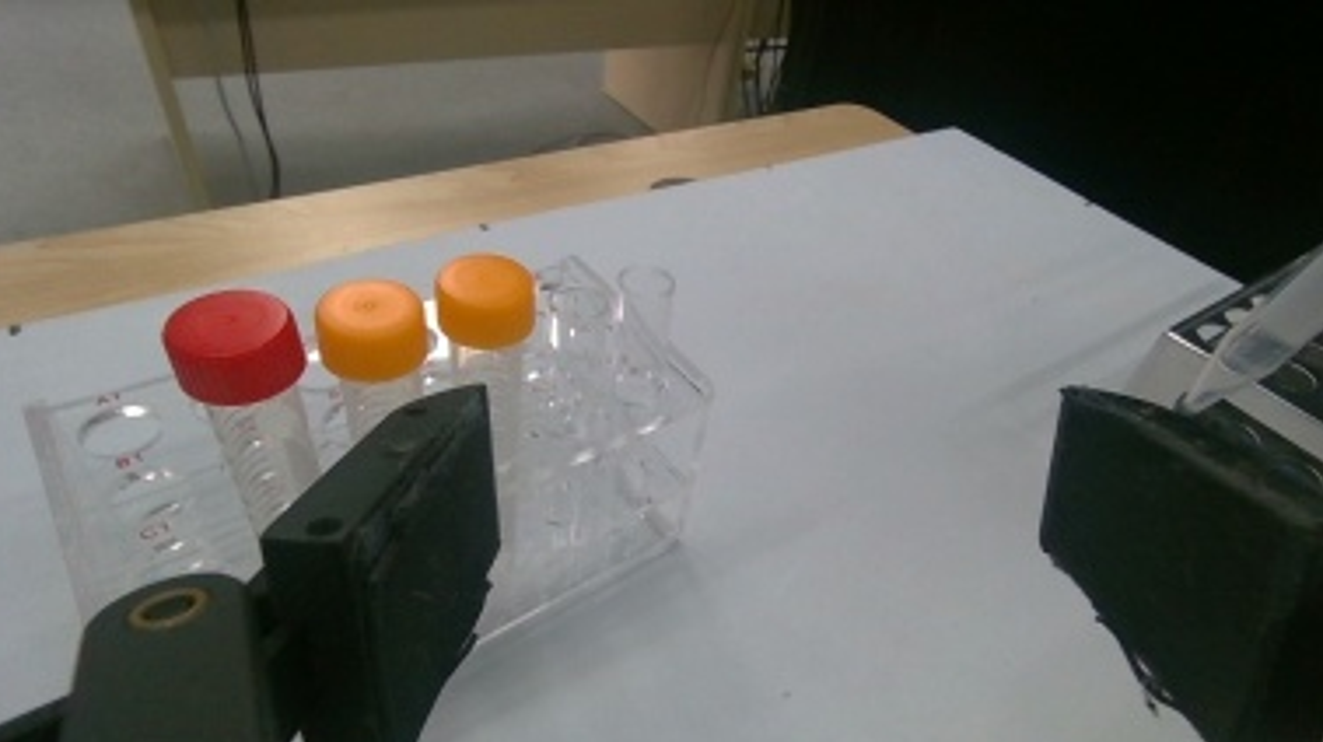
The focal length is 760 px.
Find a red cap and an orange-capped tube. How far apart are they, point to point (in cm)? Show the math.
Red cap: pixel (232, 341), depth ~ 13.0 cm
Orange-capped tube: pixel (369, 309), depth ~ 15.0 cm
Gap across the image ~ 1.7 cm
Depth gap = 15.0 - 13.0 = 2.0 cm
Straight-line distance = sqrt(gap across the image**2 + depth gap**2) = sqrt(1.7**2 + 2.0**2) = 2.6 cm
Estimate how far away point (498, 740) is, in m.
0.212
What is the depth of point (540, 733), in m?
0.216
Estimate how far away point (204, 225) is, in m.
0.402
